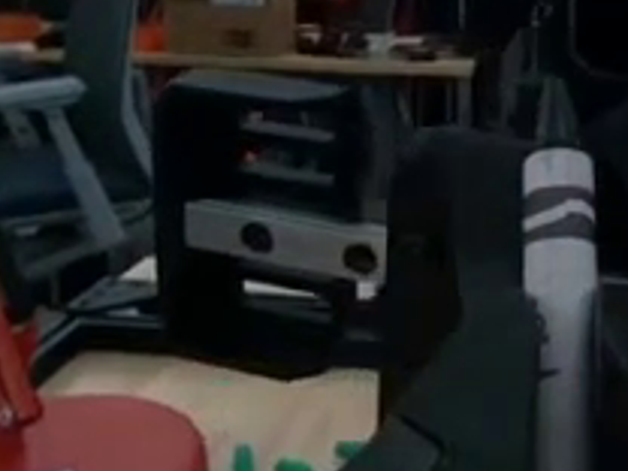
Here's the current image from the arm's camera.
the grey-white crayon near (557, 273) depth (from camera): 10.5cm
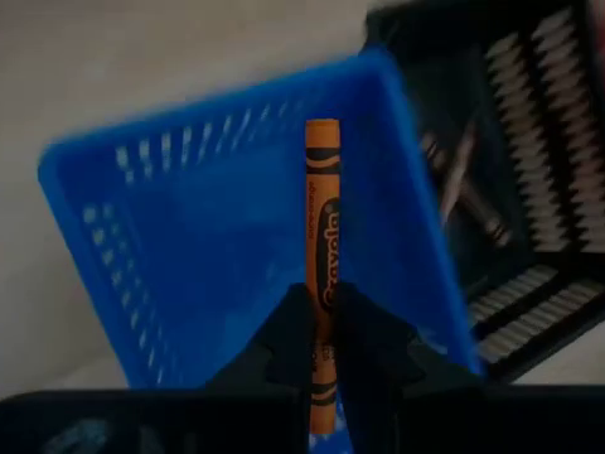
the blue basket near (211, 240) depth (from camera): 17.8cm
